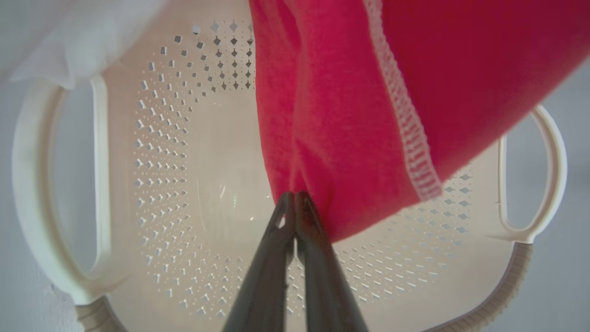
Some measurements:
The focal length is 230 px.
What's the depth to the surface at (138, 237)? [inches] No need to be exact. Somewhere near 7 in.
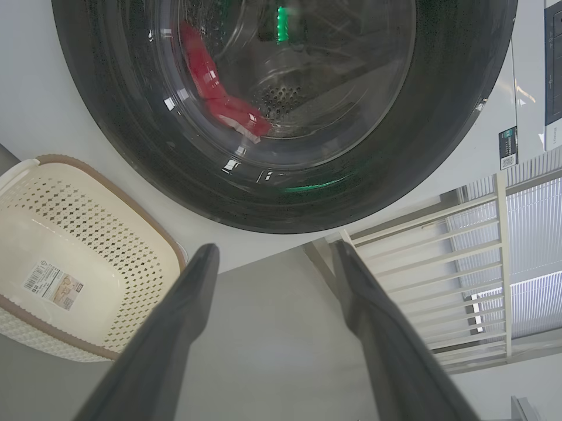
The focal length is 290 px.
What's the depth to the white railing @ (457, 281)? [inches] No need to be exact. Somewhere near 66 in.
